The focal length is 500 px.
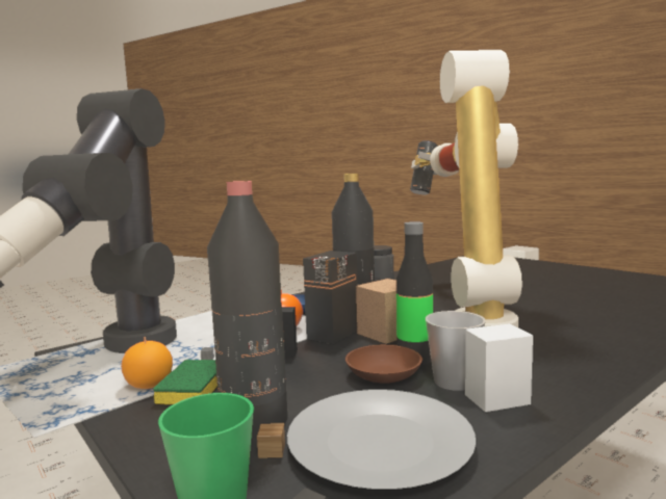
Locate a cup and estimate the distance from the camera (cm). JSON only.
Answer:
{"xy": [208, 454], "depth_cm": 43.8}

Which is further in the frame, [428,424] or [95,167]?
[95,167]

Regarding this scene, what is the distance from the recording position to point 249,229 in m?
0.588

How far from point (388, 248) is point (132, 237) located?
57.6 centimetres

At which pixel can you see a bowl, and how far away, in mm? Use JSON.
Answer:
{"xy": [383, 363], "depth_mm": 814}

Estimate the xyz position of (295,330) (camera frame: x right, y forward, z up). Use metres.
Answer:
(-0.067, 0.873, -0.141)

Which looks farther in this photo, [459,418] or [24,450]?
[24,450]

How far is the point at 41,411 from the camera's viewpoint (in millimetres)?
698

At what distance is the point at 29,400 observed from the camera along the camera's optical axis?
73.2 cm

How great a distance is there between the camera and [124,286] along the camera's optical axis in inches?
35.77

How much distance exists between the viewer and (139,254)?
0.899m

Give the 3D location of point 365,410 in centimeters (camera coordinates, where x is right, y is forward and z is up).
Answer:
(4.3, 65.7, -21.2)

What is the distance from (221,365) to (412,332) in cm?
33.1

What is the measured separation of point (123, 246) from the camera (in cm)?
90.6

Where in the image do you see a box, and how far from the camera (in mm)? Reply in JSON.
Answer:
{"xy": [377, 310], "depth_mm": 926}

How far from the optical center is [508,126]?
3.406 feet

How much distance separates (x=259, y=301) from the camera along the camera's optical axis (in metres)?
0.593

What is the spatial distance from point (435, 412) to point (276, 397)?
0.665 ft

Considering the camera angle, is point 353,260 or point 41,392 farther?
point 353,260

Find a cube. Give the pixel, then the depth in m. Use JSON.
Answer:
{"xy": [271, 441], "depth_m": 0.564}

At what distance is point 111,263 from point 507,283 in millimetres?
721
